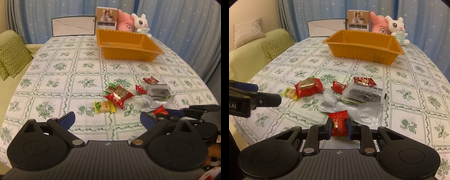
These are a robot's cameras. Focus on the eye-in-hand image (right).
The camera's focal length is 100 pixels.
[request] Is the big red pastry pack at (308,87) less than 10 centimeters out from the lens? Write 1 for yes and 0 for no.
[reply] 0
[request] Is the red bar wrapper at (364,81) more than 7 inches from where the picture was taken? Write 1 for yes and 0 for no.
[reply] 1
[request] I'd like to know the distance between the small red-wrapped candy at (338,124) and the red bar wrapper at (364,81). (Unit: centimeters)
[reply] 13.3
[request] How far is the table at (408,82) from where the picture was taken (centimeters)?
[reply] 24.4
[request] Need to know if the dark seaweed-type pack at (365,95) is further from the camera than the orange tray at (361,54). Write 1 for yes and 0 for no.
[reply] 0
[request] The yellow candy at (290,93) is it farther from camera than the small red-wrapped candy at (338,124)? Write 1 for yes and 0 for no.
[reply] 1
